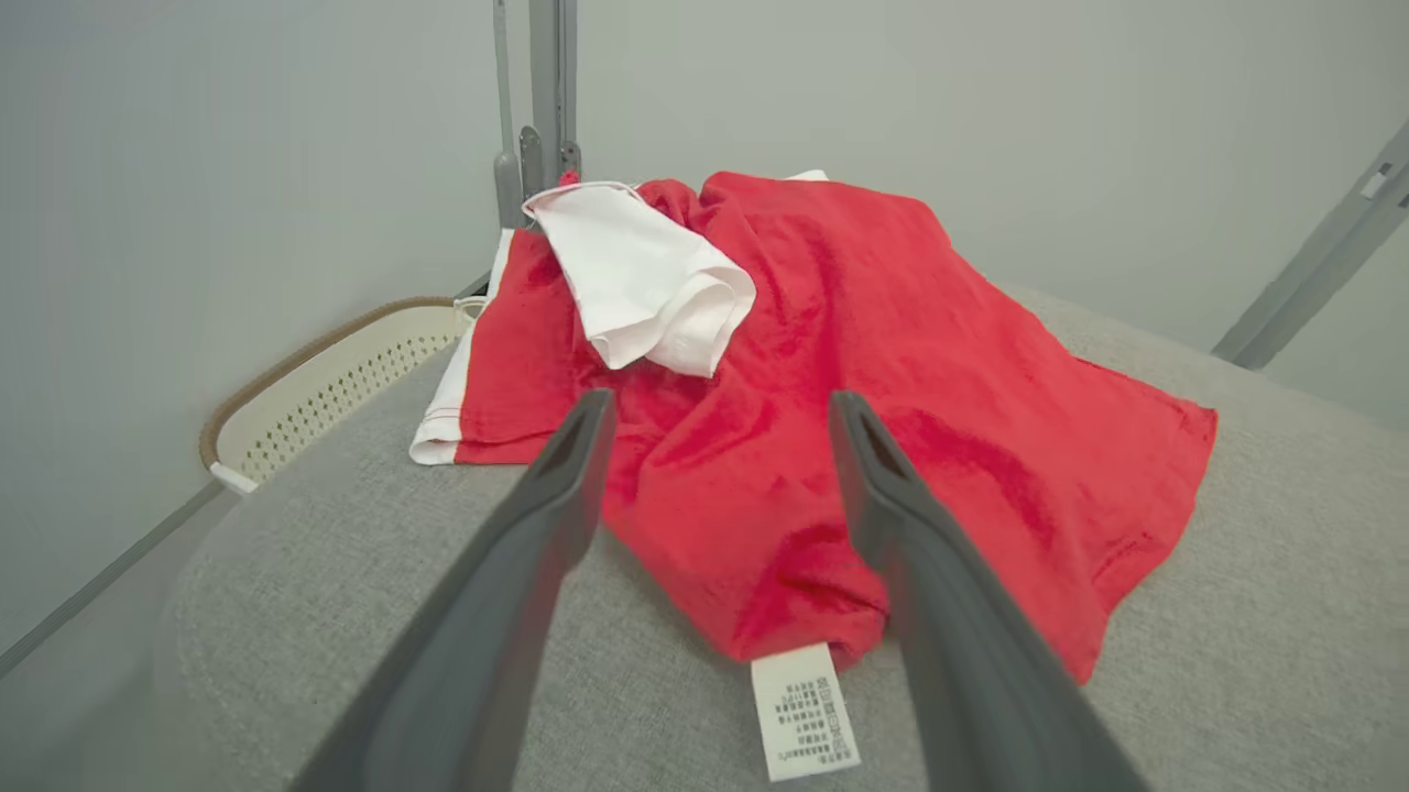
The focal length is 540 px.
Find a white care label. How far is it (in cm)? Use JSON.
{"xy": [809, 740], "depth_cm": 15.0}
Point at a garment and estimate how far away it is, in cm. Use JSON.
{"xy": [1053, 449], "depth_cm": 23.8}
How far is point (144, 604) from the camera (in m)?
0.45
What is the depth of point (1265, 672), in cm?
19.3
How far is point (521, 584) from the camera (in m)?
0.07
